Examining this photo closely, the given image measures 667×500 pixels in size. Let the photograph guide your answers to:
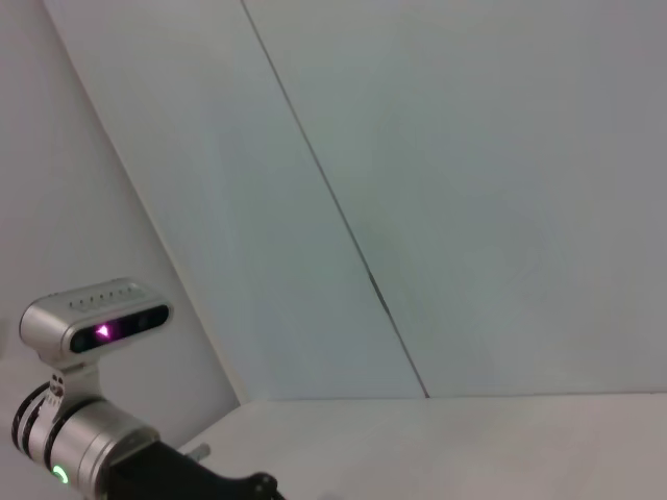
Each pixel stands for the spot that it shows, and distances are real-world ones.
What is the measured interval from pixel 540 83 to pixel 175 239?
23.11 inches

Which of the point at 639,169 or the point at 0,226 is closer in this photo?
the point at 639,169

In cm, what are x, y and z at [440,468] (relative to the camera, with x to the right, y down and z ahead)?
(8.2, 17.9, 52.5)

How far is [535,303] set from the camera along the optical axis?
0.543 metres

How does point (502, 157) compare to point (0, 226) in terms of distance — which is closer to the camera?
point (502, 157)

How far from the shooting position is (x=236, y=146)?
0.732 m

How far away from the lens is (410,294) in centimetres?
63.5

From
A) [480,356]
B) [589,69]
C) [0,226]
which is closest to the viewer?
[589,69]

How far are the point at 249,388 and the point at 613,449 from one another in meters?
0.577

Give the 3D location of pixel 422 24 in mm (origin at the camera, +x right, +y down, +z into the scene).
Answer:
(66, -183, 510)

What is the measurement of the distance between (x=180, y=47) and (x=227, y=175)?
153mm

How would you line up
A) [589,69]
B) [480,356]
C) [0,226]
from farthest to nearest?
[0,226] > [480,356] > [589,69]

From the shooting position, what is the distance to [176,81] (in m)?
0.754

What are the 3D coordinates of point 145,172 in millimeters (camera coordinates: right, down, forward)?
(-271, -110, 882)

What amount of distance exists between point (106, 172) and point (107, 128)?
0.062 m

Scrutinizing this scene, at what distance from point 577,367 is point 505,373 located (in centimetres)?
7.3

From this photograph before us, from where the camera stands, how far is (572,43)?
0.442 metres

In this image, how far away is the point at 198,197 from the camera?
2.699ft

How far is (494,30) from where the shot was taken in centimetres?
47.4

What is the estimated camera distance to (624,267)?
48.1 centimetres

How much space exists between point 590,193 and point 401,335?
266 mm

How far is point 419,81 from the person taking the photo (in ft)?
1.745
